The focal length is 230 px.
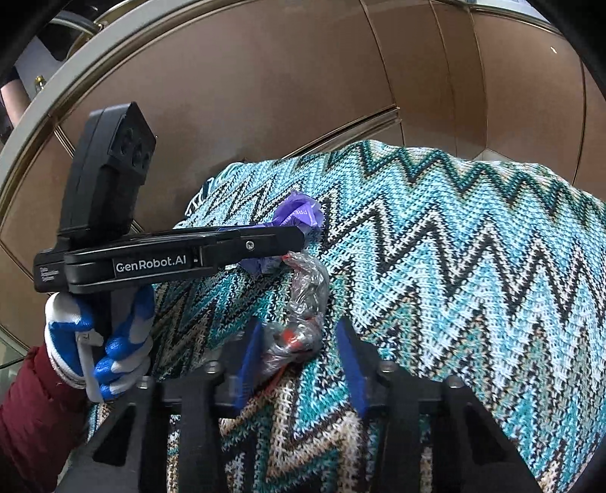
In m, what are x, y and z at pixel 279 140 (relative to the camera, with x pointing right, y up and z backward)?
(-0.034, 0.208, -0.355)

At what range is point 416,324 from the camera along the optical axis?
10.4 centimetres

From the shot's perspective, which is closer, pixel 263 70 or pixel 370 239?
pixel 370 239

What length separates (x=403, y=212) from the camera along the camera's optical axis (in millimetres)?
148

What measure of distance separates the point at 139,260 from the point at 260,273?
0.091 m

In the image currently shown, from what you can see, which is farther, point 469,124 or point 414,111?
point 469,124

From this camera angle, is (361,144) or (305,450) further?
(361,144)

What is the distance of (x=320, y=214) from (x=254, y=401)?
0.117 m

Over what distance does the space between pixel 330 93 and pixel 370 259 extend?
1.186 feet

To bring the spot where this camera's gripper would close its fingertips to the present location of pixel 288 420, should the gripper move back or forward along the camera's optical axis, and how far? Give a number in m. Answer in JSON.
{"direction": "back", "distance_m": 0.033}

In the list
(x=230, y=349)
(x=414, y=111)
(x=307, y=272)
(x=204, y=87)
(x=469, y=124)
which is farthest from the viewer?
(x=469, y=124)

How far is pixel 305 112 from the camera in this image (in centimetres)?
34.1

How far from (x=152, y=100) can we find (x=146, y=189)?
0.458 feet

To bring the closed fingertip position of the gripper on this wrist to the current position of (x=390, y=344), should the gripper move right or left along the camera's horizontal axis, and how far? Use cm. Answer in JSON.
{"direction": "right", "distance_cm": 4.3}

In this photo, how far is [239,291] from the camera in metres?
0.164

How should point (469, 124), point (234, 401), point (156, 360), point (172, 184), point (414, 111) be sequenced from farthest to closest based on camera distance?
1. point (469, 124)
2. point (414, 111)
3. point (172, 184)
4. point (156, 360)
5. point (234, 401)

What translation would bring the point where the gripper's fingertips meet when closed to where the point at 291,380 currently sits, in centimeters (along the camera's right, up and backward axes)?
(-0.6, -2.4, 1.9)

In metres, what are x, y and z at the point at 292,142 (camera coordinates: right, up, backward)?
(-0.013, 0.210, -0.366)

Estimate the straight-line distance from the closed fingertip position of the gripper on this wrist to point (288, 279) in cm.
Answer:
3.7

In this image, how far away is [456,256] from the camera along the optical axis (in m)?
0.114

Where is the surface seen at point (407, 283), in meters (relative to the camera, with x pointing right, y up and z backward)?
(0.060, -0.011, -0.119)

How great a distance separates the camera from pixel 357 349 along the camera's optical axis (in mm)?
89

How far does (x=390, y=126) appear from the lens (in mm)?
427

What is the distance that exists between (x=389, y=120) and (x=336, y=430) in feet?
1.782

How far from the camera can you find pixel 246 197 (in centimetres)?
23.9

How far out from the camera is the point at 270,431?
0.095m

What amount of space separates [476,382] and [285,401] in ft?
0.311
